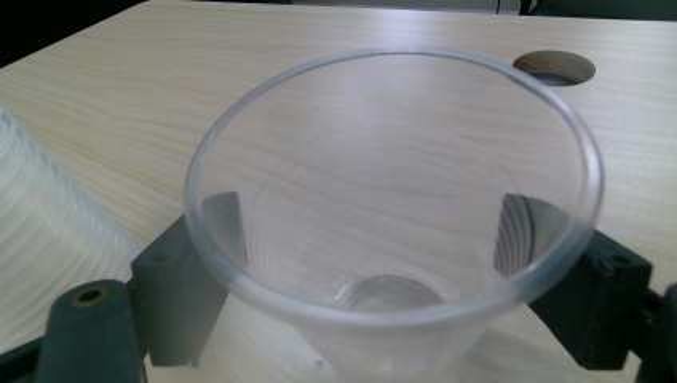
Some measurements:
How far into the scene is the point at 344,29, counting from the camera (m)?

0.329 m.

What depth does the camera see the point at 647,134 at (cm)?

18.0 cm.

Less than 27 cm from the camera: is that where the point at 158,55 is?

No.

